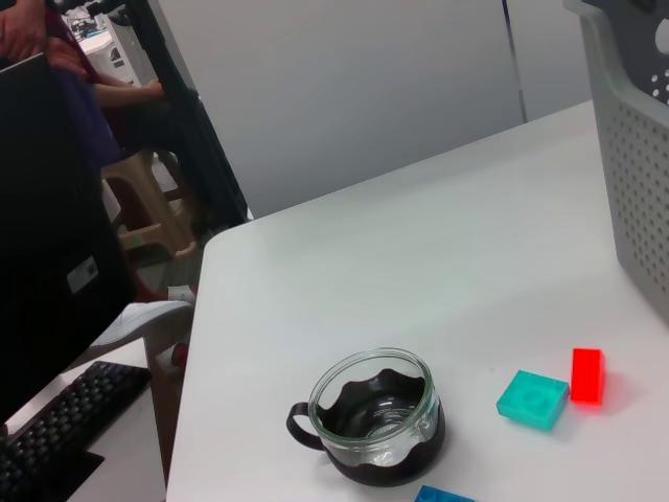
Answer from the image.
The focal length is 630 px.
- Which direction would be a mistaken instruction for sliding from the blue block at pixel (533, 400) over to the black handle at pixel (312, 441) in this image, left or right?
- right
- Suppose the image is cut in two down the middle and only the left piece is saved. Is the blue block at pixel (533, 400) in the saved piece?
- no
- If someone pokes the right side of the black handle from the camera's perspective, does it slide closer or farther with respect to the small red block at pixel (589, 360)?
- farther
